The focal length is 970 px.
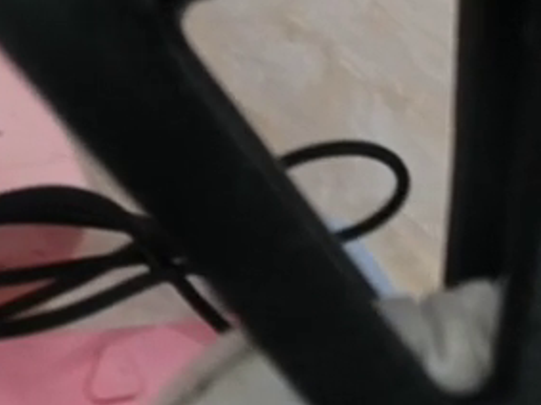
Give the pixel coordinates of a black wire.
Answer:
(21, 258)

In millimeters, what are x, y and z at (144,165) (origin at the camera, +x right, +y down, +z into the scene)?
(-9, -3, 73)

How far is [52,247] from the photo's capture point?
249 mm

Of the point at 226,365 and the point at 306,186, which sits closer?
the point at 226,365

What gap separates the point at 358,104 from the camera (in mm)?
405

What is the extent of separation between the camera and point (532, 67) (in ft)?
0.274

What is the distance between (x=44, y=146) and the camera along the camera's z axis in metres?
0.258

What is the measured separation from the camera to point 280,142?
1.233 ft

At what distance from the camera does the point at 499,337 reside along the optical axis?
88 mm

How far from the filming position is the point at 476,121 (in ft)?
0.352

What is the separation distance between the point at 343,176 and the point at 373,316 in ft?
0.983

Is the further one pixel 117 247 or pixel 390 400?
pixel 117 247

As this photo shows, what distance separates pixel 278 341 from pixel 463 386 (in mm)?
20

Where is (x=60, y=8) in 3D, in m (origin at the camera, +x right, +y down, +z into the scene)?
(-0.015, -0.014, 0.066)

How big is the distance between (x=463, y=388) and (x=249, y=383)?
21 mm

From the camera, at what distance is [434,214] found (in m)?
0.389

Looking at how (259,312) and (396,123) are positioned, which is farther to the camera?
(396,123)
